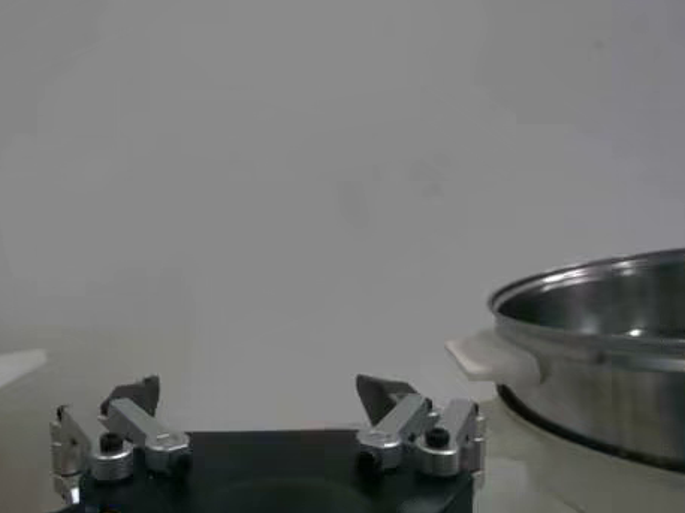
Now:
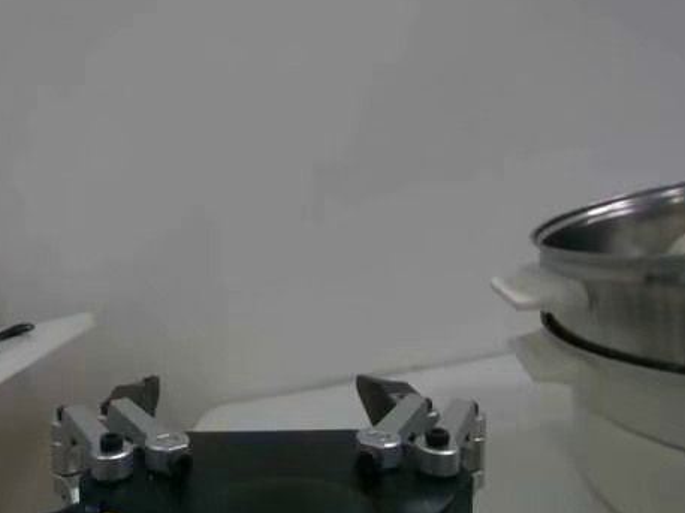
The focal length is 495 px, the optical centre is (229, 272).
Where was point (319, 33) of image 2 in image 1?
[293, 83]
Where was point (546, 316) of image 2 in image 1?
[501, 387]
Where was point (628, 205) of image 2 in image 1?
[583, 274]
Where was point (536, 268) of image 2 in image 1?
[491, 335]
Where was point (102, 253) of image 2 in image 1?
[62, 286]
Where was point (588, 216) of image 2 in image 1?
[544, 283]
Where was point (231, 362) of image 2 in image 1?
[188, 407]
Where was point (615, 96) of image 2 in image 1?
[574, 164]
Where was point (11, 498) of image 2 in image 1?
out of view
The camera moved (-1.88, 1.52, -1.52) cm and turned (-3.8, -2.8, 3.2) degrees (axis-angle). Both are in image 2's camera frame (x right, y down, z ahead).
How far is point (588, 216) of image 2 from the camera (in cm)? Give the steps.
In image 1: (544, 283)
Lens distortion: small
Without the rotation = (544, 283) rotated by (3.8, 2.8, -3.2) degrees = (579, 231)
Parallax in y = 231 - 216 = 15 px
Pixels from centre = 231 - 272 = -41 px
Depth = (focal length * move down - pixels from centre * move ahead) / parallax = (495 * 1.52 - (-41) * (-1.52)) / 15 = (752.4 - 62.32) / 15 = 690.08 / 15 = 46.0 cm
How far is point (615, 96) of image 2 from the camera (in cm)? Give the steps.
In image 1: (574, 164)
Lens distortion: small
Without the rotation = (574, 164) rotated by (3.8, 2.8, -3.2) degrees = (610, 103)
Parallax in y = 103 - 96 = 7 px, too small to triangulate
Estimated depth ≈ 62.5 cm
